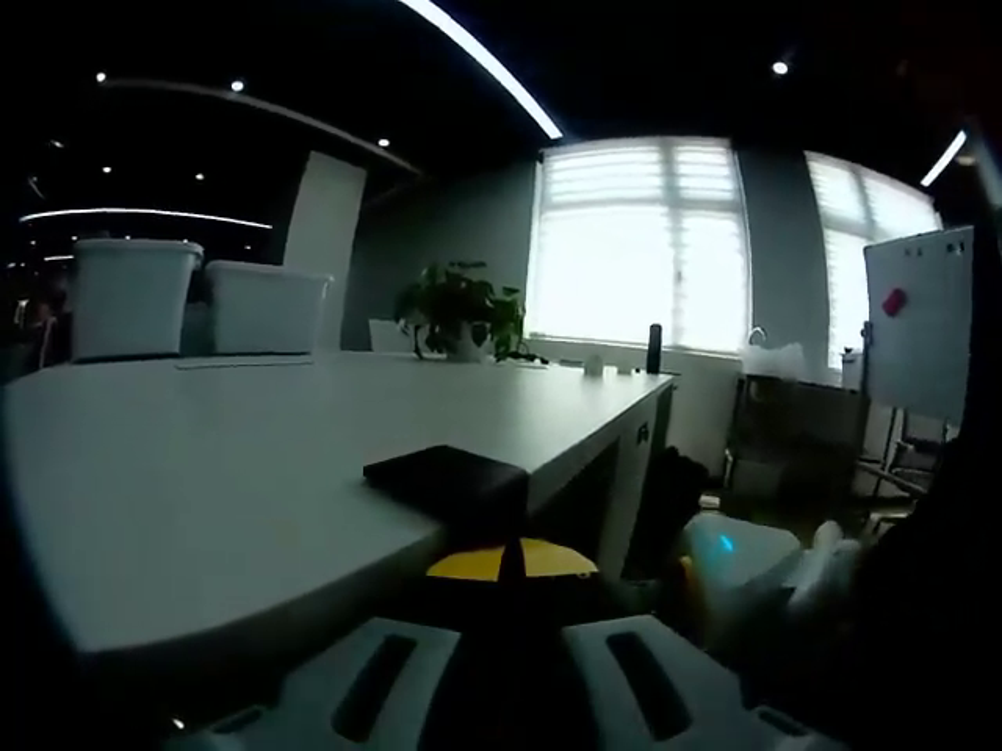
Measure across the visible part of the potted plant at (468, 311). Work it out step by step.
Real size ≈ 40.0 cm
Opposite edges: (395, 311), (523, 311)
Size in the image = 523 − 395 = 128 px
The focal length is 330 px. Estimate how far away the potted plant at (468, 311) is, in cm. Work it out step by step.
Distance from the camera = focal length × real size / size in the image = 330 × 40.0 / 128 = 103.1 cm
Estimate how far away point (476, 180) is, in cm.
286.7
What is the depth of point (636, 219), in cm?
216.5
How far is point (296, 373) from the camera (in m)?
0.44
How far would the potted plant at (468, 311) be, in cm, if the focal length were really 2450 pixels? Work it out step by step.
Distance from the camera = focal length × real size / size in the image = 2450 × 40.0 / 128 = 765.6 cm
